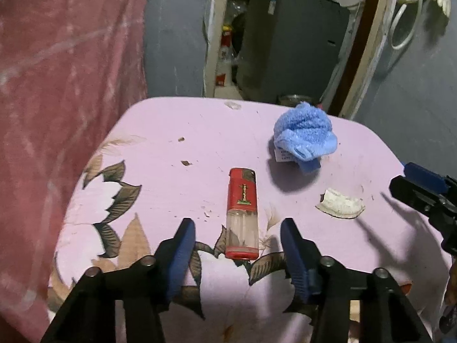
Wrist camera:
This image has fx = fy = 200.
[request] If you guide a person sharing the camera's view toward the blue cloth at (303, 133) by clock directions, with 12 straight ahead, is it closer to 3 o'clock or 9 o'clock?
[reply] 3 o'clock.
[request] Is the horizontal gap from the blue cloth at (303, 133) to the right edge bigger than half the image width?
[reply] No.
